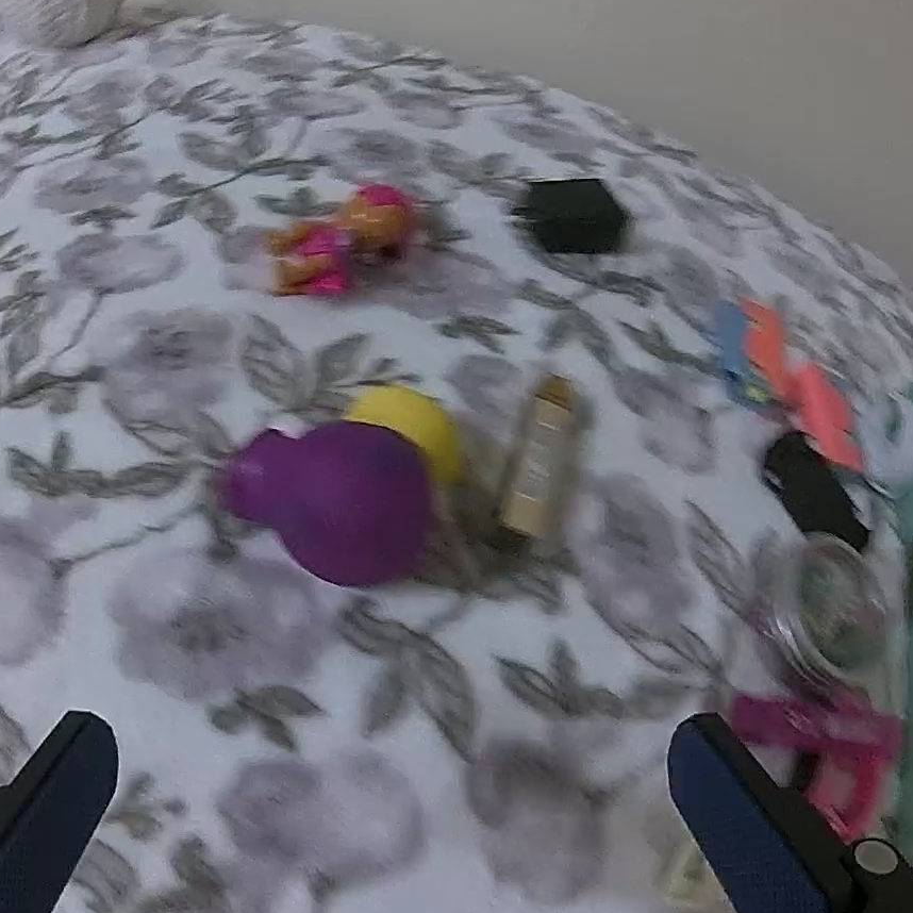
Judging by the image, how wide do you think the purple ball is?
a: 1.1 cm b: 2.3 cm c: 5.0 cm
c
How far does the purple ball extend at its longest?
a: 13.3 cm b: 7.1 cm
b
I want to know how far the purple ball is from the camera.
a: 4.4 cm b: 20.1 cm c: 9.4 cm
b
